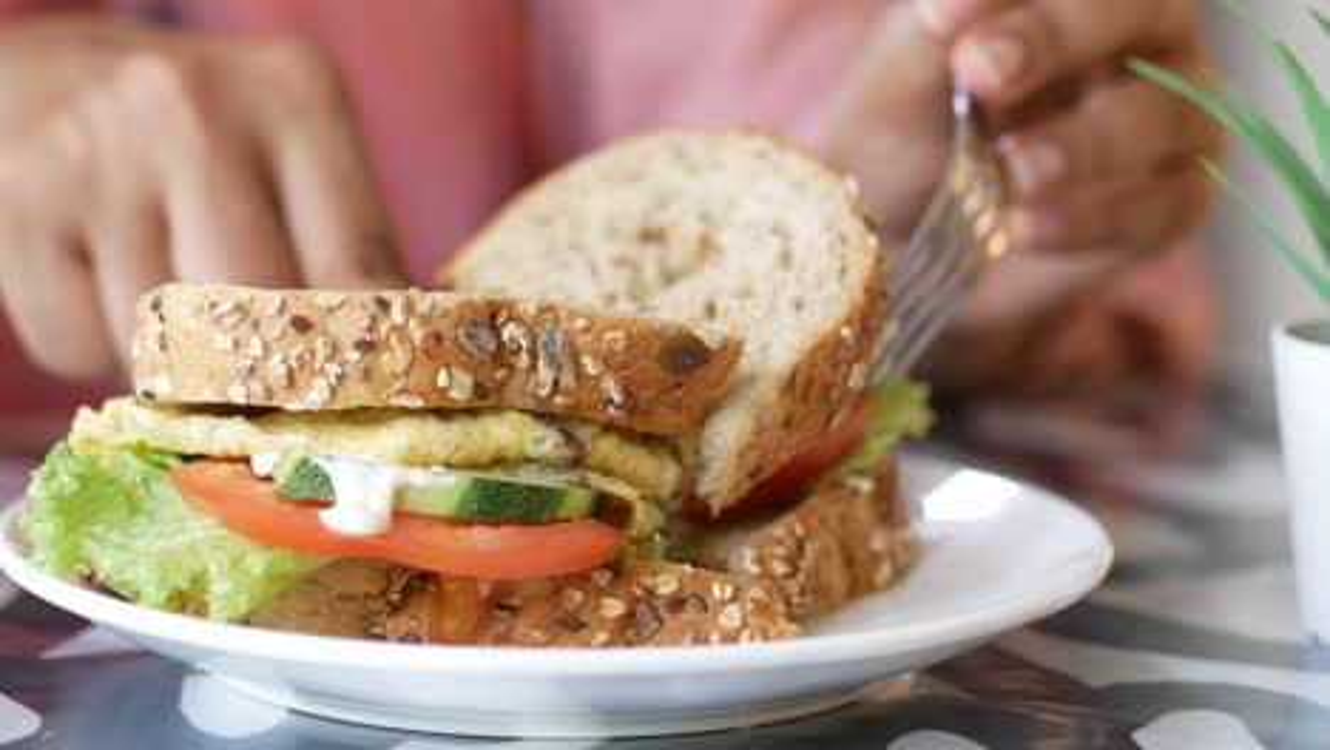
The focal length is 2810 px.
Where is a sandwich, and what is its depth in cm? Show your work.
Location: (524, 421)
Opposite edges: (21, 524), (916, 387)
Size in the image = √((916 − 21)² + (524 − 387)²) = 905 px
True size ≈ 15.2 cm
Distance from the camera = focal length × true size ÷ size in the image = 2810 × 15.2 ÷ 905 = 47.2 cm
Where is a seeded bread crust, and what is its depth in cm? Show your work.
Location: (424, 353)
Opposite edges: (134, 342), (726, 370)
Size in the image = √((726 − 134)² + (370 − 342)²) = 593 px
True size ≈ 9.9 cm
Distance from the camera = focal length × true size ÷ size in the image = 2810 × 9.9 ÷ 593 = 46.9 cm
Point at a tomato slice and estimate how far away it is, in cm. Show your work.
Location: (399, 541)
Opposite edges: (183, 495), (609, 558)
Size in the image = √((609 − 183)² + (558 − 495)²) = 431 px
True size ≈ 6.8 cm
Distance from the camera = focal length × true size ÷ size in the image = 2810 × 6.8 ÷ 431 = 44.3 cm
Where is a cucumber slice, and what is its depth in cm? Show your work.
Location: (447, 492)
Opposite edges: (274, 475), (595, 507)
Size in the image = √((595 − 274)² + (507 − 475)²) = 323 px
True size ≈ 5.1 cm
Distance from the camera = focal length × true size ÷ size in the image = 2810 × 5.1 ÷ 323 = 44.4 cm
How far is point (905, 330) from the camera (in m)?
0.584
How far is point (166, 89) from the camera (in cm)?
64.2
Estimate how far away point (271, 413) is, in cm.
47.8
